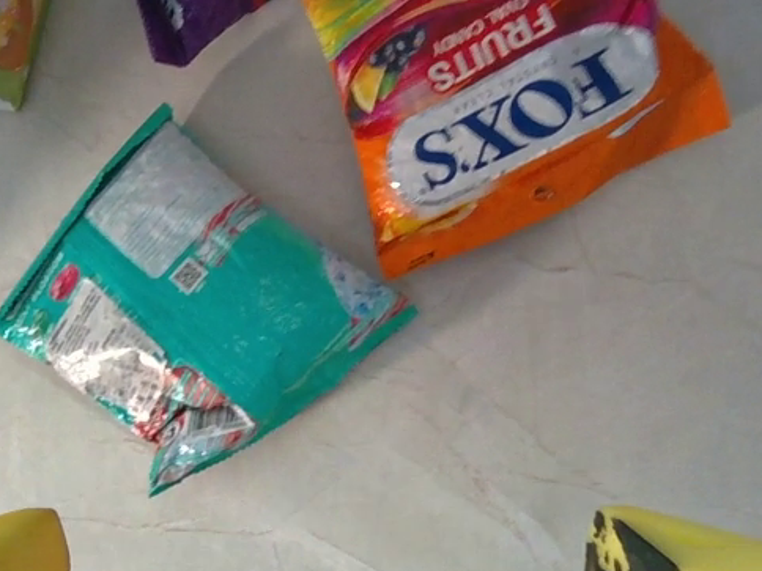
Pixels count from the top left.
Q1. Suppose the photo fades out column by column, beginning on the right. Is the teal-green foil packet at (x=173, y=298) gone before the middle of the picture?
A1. no

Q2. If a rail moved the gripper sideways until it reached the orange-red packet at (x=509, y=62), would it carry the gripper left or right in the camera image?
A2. right

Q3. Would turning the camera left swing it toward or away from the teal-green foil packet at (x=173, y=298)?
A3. toward

